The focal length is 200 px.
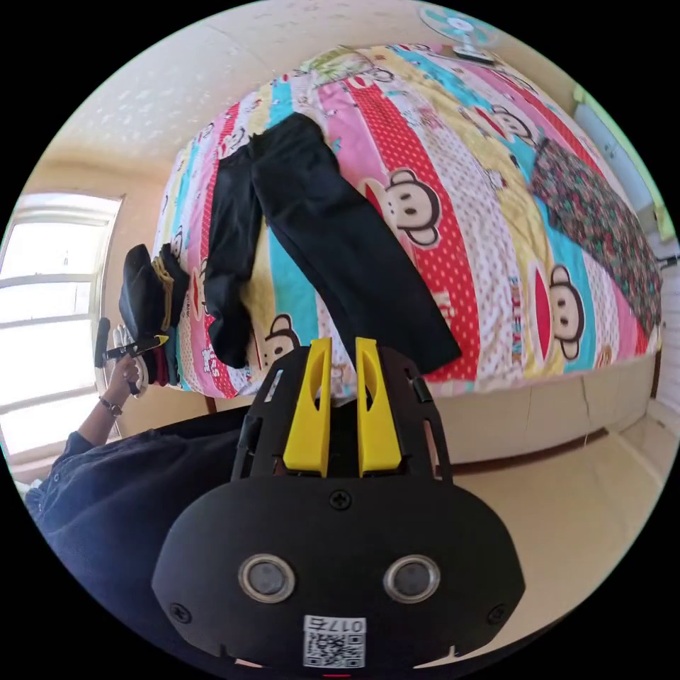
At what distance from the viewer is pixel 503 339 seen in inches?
10.98

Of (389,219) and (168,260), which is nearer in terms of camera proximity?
(389,219)

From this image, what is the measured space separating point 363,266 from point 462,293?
0.186 m

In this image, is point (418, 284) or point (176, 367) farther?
point (176, 367)

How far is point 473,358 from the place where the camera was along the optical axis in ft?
0.982

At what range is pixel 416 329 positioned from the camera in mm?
318

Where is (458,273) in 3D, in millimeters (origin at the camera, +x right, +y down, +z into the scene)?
(215, -132, 301)

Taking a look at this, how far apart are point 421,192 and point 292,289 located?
340 mm

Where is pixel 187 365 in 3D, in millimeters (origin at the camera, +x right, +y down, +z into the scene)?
(-553, 66, 610)

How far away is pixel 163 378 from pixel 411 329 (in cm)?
87.6

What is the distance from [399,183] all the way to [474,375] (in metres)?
0.403

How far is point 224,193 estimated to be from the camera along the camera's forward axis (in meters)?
0.461

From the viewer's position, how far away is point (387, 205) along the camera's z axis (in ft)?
1.087

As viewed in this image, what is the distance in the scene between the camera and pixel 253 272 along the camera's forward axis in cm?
45.0

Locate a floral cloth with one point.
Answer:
[595,219]

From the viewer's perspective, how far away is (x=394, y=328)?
1.088 ft

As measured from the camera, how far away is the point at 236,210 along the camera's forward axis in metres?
0.447

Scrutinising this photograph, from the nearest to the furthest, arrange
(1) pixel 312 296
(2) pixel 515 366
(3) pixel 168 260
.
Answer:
(2) pixel 515 366, (1) pixel 312 296, (3) pixel 168 260
